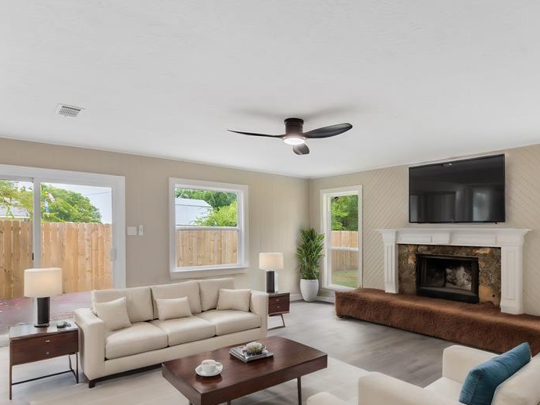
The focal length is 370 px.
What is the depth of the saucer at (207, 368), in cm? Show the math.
Opposite edges: (195, 371), (223, 368)
True size ≈ 21.1 cm
Apparent size = √((223 − 195)² + (371 − 368)²) = 28 px
Distance from the camera = focal length × true size ÷ apparent size = 370 × 21.1 ÷ 28 = 278.8 cm
